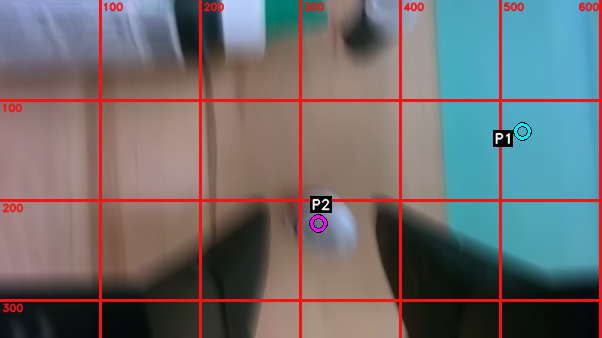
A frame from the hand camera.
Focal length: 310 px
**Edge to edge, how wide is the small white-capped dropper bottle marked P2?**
It measures about 20 millimetres.

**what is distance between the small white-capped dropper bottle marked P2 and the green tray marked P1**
Close to 126 millimetres.

